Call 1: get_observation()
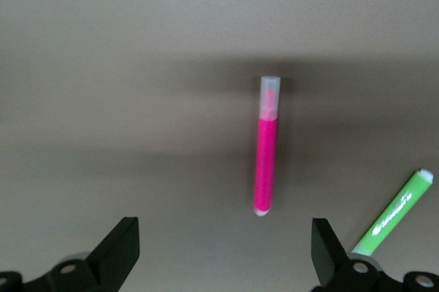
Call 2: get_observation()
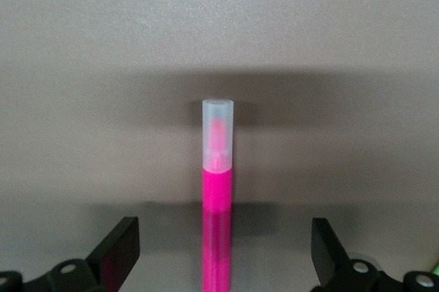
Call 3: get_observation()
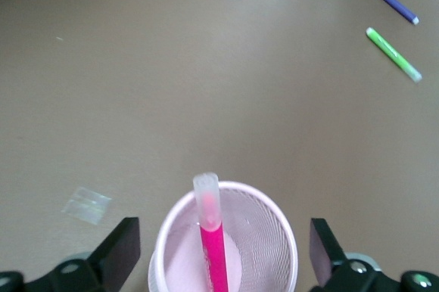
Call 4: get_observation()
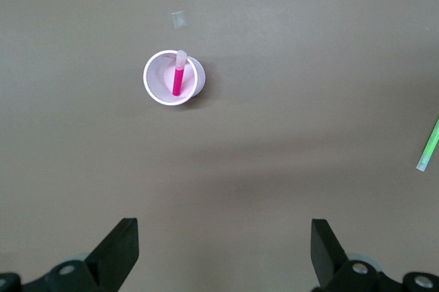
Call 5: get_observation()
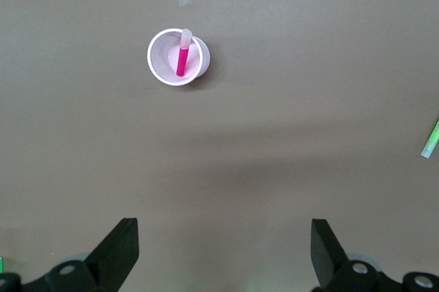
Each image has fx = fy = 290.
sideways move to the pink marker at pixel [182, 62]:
4 inches left.
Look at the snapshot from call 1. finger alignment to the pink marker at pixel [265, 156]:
1 inch right / 1 inch up.
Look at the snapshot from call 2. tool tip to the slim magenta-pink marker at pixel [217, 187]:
1 inch.
